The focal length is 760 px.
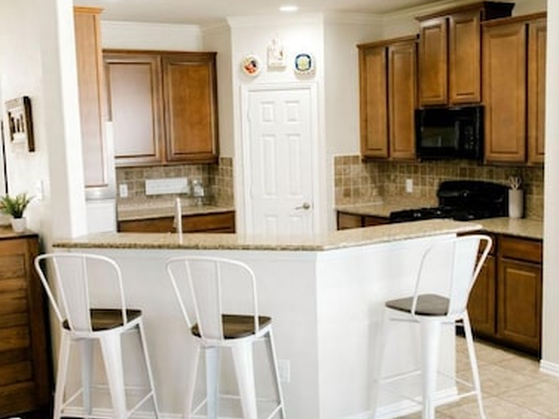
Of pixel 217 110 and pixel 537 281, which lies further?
pixel 217 110

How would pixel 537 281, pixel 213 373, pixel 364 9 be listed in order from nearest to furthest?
pixel 213 373 < pixel 537 281 < pixel 364 9

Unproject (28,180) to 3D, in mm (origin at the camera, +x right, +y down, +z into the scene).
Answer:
(-1579, -184, 4728)

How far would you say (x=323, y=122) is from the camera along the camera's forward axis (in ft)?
22.2

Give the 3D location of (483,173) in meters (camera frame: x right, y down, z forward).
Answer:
(1.64, -0.29, 6.26)

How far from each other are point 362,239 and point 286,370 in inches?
31.0

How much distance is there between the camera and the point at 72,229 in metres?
4.22

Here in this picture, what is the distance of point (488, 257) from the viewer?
5.41 m

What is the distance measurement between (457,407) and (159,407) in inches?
66.1

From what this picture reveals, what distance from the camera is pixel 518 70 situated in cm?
539

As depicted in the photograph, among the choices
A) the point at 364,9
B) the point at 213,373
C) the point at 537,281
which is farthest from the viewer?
the point at 364,9

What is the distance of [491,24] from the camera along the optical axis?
5.57 metres

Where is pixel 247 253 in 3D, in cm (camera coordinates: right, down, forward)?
(-16, 23, 389)

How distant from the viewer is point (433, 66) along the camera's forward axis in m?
6.11

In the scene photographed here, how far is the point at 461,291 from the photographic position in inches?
148

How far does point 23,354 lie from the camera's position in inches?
174

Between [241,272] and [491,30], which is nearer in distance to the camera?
[241,272]

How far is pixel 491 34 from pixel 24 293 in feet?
12.0

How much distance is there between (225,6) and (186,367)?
3206 mm

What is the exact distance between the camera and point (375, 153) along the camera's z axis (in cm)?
688

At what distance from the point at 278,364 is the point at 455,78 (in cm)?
297

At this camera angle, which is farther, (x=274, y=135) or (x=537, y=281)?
(x=274, y=135)

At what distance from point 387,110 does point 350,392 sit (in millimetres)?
3268
